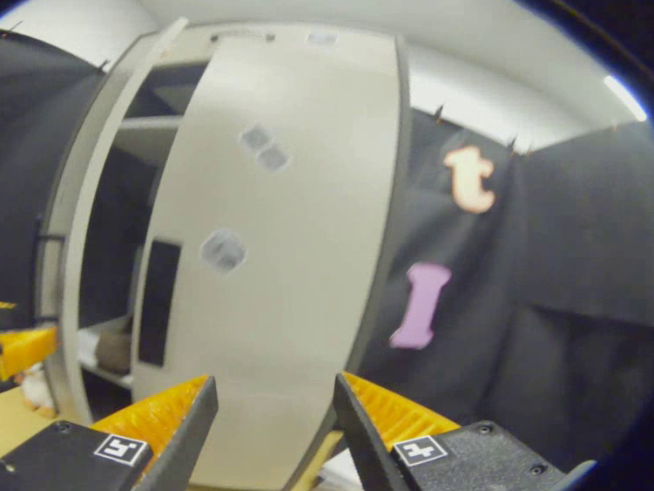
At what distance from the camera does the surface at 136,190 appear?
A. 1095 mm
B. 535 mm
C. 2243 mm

B.

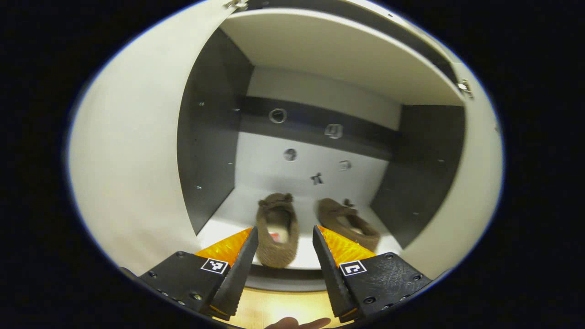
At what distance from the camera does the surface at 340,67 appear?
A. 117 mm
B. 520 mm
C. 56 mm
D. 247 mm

D.

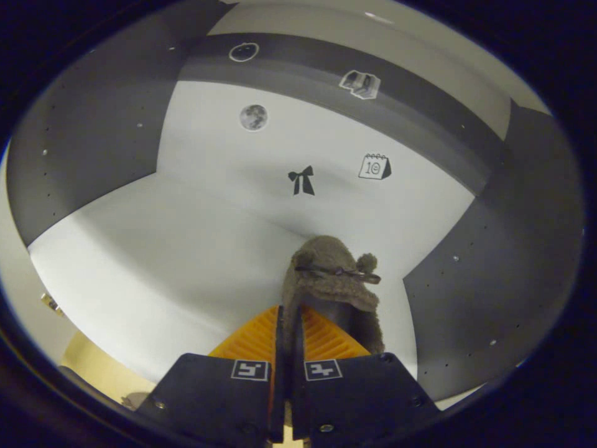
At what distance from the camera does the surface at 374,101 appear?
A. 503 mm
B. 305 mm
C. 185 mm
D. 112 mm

C.

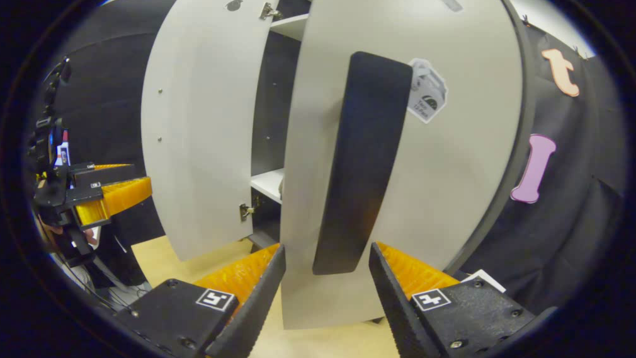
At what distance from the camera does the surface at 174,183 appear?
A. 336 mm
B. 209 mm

A.

